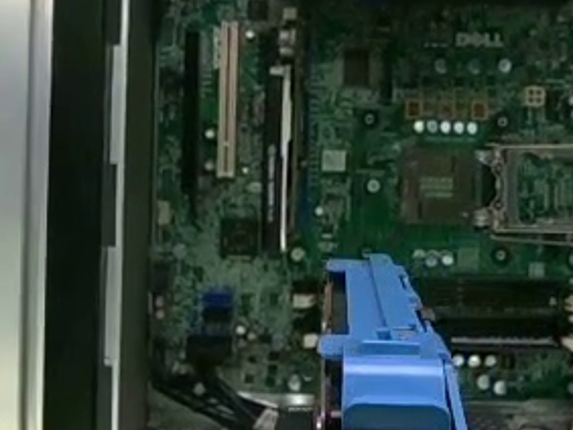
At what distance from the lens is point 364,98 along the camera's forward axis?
449 millimetres

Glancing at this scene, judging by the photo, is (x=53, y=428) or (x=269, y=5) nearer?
(x=53, y=428)

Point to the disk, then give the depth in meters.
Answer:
(387, 396), 0.134 meters

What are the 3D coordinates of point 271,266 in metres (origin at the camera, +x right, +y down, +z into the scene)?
(-0.008, 0.028, 0.457)

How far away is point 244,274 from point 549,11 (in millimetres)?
226

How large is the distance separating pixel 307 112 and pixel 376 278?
232mm

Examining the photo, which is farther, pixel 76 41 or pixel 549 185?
pixel 549 185

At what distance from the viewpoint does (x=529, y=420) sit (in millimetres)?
460

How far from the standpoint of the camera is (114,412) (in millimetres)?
313

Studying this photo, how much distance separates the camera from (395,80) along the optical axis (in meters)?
0.447

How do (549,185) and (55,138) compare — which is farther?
(549,185)

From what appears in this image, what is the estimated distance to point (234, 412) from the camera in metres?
0.403

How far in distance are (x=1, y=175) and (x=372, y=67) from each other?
0.227m

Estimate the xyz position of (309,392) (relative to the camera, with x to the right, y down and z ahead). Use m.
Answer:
(0.014, 0.098, 0.460)

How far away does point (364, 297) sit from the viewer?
208 mm

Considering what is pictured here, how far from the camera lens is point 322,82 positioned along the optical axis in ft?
1.474

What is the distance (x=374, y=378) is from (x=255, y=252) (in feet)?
1.053

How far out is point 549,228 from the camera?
440mm
